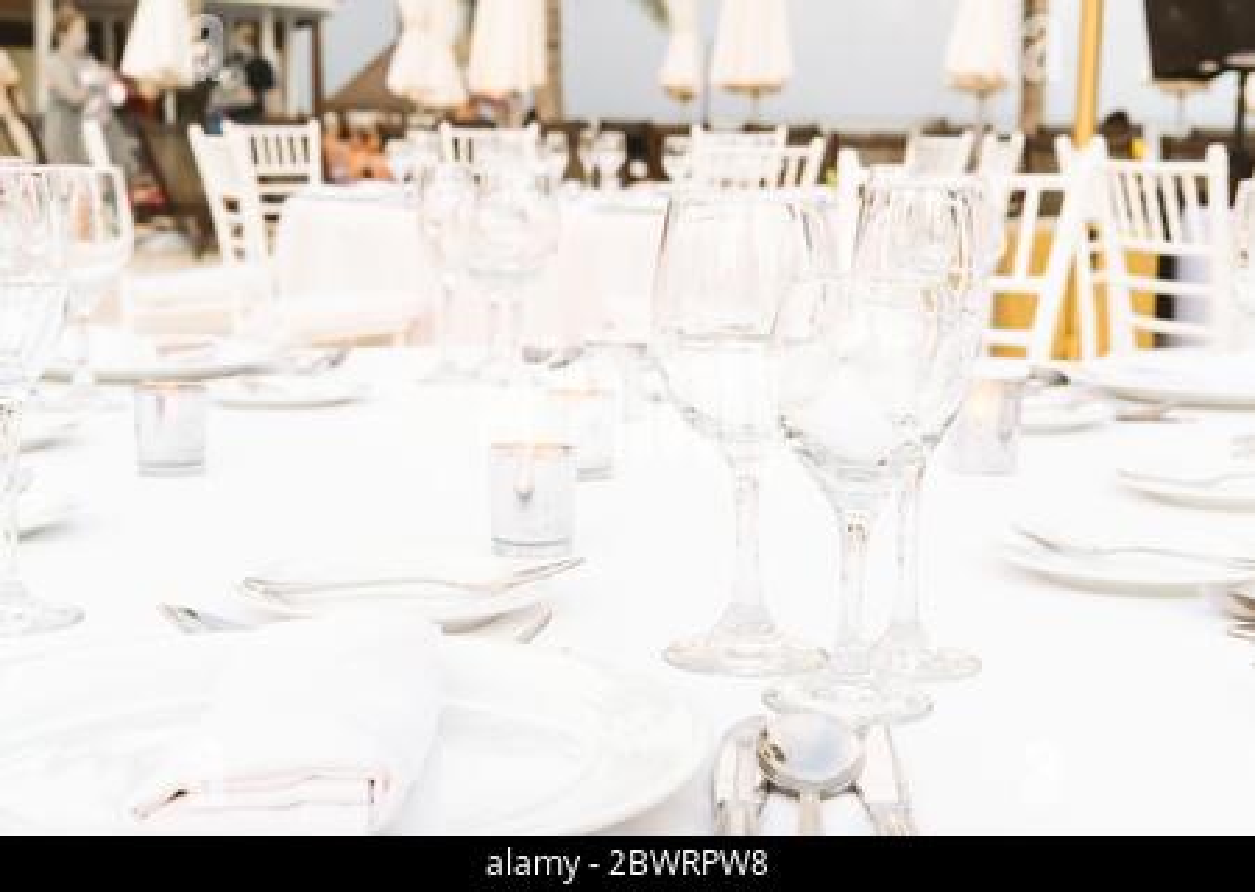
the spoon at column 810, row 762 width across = 3.9 cm
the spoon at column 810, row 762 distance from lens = 103.5 cm
